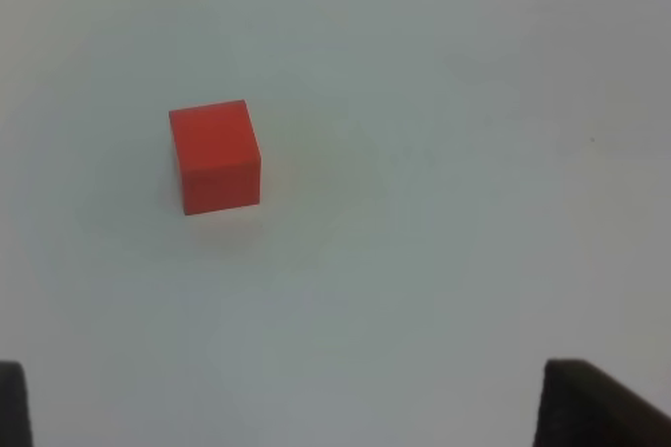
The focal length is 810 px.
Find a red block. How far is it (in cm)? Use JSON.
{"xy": [213, 134], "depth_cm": 40.8}
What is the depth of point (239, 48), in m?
0.50
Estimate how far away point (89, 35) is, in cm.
50.6
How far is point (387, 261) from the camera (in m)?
0.41
